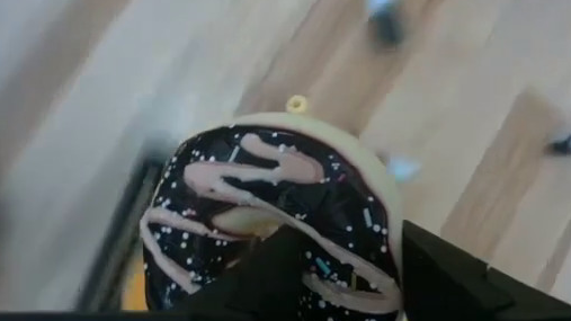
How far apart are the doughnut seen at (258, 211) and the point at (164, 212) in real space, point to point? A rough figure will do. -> 3 cm
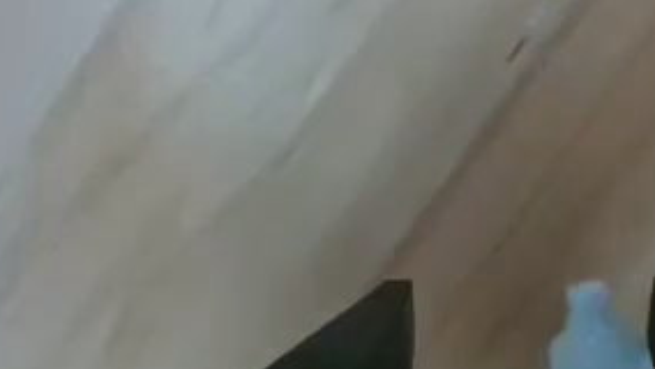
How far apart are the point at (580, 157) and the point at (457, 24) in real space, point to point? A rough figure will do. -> 3 cm
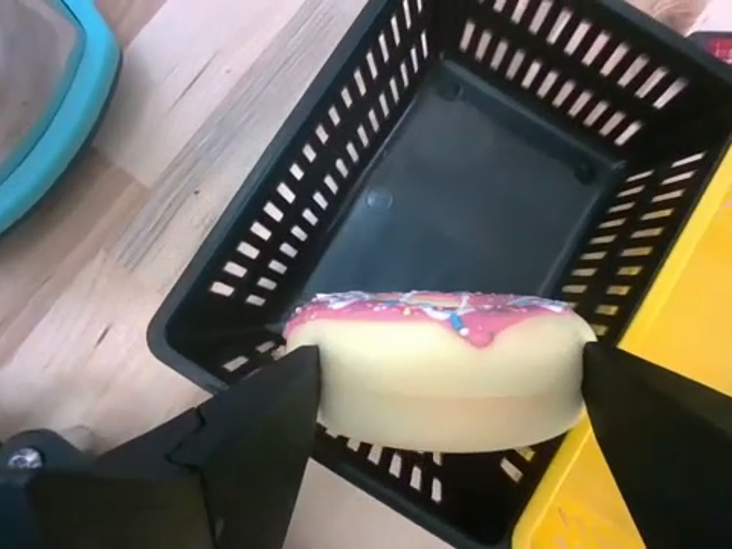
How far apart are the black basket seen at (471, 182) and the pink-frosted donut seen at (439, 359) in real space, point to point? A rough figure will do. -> 12 cm
